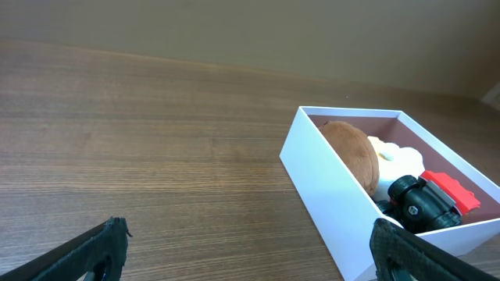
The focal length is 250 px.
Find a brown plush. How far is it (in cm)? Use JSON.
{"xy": [346, 137], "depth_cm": 30.4}
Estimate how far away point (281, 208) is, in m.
0.311
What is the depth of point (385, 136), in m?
0.417
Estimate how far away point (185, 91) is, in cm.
47.1
